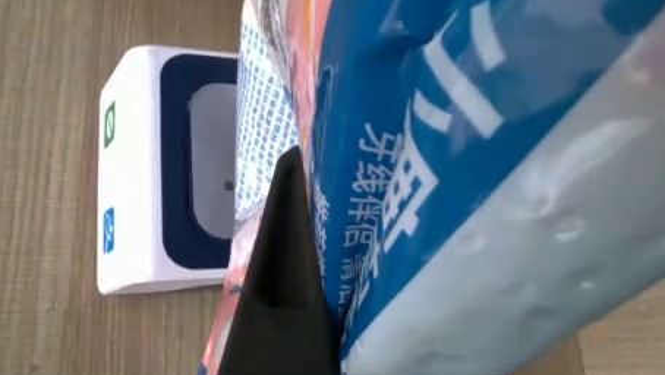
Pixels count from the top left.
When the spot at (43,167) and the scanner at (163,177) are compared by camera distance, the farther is the spot at (43,167).
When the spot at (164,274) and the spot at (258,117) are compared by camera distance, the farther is the spot at (164,274).
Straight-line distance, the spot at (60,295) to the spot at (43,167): 2.3 in.
